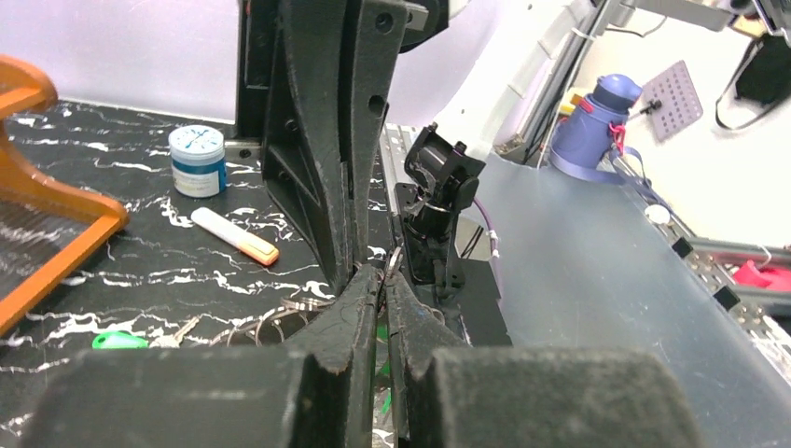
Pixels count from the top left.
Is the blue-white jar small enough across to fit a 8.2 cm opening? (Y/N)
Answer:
Y.
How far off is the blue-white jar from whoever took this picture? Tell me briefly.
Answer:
Estimated at 49.5 cm.
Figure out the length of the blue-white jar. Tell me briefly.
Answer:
Best guess, 9.2 cm.
